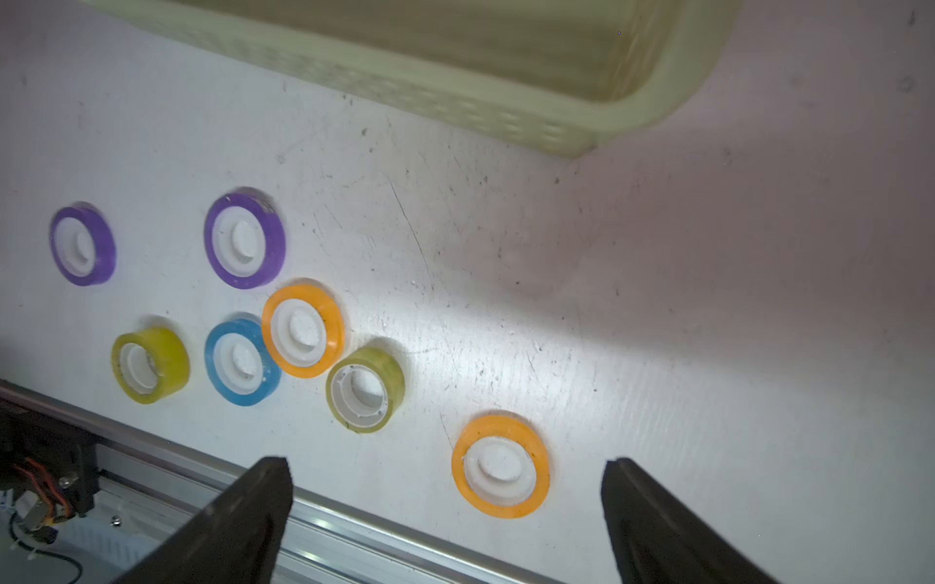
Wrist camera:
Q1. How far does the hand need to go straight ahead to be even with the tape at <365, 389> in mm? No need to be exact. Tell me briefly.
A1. Roughly 98 millimeters ahead of the tips.

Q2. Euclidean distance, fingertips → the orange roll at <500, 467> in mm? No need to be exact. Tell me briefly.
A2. approx 115 millimeters

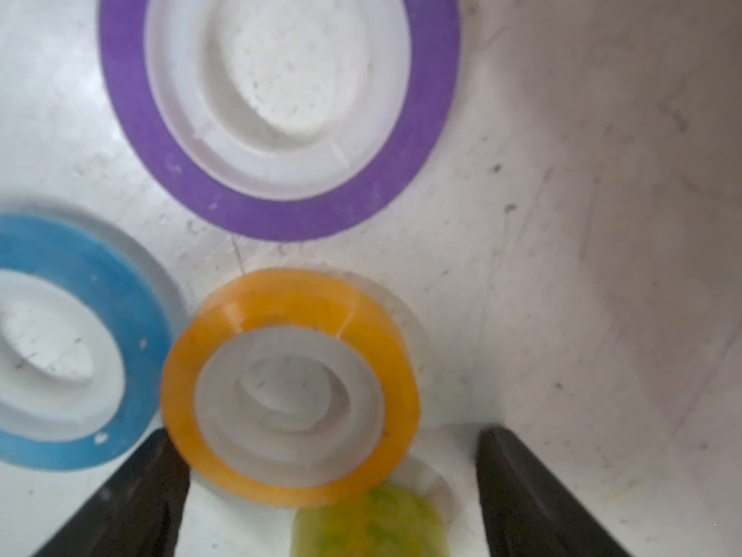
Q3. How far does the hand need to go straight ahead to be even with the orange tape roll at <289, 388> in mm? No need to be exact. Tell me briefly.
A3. Roughly 6 millimeters ahead of the tips.

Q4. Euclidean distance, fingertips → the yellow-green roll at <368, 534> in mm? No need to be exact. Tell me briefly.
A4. approx 16 millimeters

